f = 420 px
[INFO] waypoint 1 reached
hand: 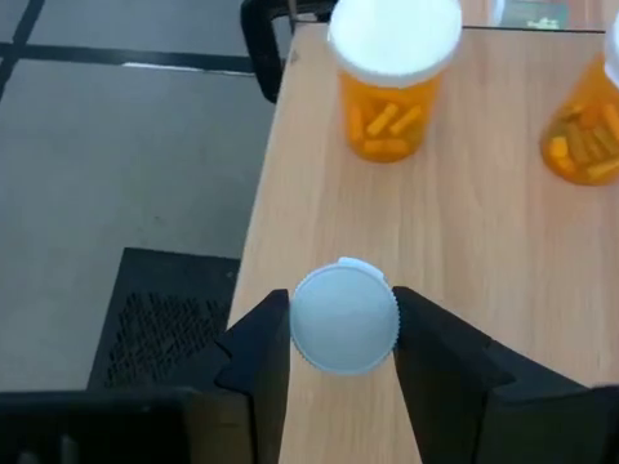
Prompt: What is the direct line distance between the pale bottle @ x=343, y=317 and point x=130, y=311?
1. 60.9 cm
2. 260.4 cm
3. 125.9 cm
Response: 1

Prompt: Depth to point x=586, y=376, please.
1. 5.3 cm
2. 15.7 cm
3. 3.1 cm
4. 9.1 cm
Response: 2

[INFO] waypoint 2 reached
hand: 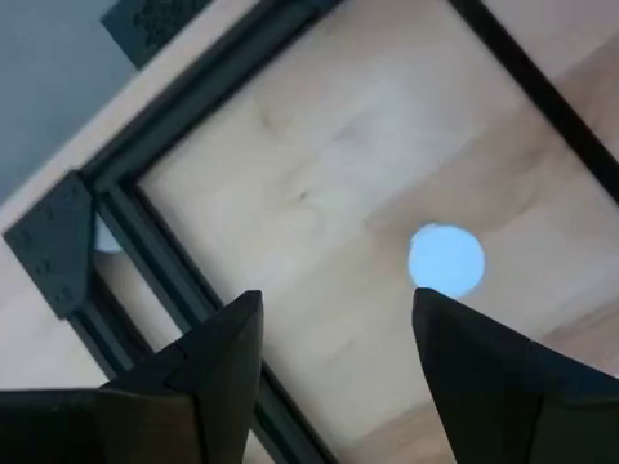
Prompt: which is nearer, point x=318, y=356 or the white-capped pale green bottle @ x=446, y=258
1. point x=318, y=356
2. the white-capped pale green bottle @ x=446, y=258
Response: 2

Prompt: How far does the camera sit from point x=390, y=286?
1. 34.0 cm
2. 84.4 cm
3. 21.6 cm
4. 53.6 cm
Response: 3

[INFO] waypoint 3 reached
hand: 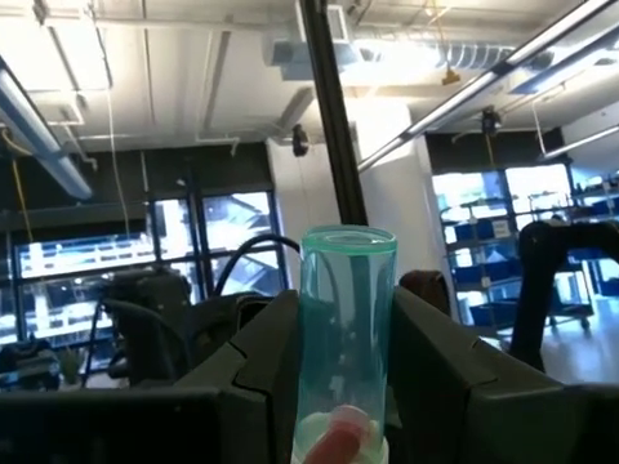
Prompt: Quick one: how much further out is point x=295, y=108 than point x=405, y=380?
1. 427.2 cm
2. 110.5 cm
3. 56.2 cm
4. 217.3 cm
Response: 1

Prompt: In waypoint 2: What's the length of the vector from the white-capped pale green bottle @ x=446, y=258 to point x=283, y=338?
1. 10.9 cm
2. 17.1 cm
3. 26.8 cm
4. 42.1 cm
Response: 1

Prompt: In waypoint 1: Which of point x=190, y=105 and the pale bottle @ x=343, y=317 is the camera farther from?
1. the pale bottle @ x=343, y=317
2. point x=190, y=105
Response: 2

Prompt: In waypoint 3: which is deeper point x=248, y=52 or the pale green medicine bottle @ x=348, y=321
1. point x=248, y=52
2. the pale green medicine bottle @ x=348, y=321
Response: 1

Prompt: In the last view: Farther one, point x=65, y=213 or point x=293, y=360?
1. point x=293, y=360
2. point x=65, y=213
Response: 2

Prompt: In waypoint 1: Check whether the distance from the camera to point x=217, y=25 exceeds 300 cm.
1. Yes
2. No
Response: 2

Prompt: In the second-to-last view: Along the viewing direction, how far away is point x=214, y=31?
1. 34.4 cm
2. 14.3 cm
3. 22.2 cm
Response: 3

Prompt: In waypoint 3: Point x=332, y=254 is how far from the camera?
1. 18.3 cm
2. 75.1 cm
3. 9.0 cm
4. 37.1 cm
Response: 3

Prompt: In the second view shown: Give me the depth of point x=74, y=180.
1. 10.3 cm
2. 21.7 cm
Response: 2

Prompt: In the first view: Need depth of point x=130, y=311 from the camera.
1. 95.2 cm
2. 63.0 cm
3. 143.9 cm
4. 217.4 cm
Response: 2

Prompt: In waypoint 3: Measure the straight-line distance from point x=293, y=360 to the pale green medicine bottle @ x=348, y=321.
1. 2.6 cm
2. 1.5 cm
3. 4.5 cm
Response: 2

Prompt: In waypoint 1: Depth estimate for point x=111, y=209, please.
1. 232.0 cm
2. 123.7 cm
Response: 2

